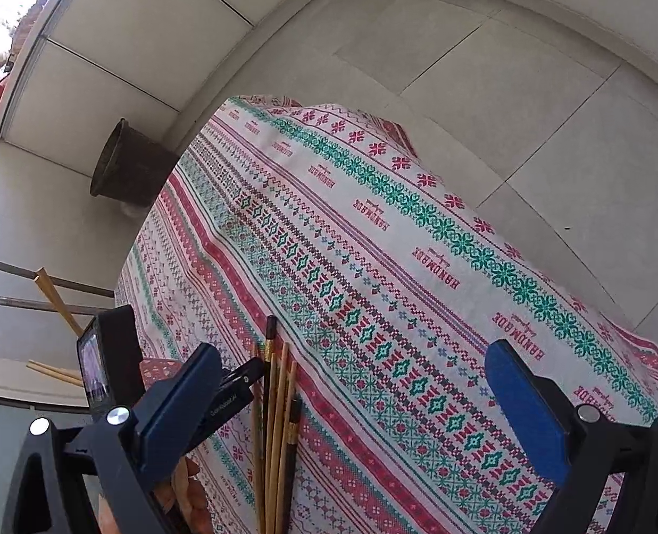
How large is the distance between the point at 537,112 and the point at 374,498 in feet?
1.875

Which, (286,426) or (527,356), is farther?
(286,426)

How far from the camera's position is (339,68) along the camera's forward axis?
2.317ft

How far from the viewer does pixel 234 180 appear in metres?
0.360

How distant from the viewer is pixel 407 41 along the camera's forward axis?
60.3cm

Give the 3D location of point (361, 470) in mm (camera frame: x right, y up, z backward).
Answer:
(21, -153, -211)

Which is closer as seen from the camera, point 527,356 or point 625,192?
point 527,356

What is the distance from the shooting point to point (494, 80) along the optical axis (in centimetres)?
46.9

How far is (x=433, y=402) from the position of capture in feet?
0.635

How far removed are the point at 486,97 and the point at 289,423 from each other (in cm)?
57.6

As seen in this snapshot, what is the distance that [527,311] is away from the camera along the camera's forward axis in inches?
6.68

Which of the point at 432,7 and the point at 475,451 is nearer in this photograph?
the point at 475,451

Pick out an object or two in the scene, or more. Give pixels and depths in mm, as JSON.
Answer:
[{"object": "cloth", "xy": [413, 249], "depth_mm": 222}]

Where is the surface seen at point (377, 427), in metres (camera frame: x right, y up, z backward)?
(0.033, -0.115, -0.212)

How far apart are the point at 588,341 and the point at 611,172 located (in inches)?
14.58

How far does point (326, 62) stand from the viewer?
741 mm

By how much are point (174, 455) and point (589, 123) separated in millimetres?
604

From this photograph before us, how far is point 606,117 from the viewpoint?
0.340m
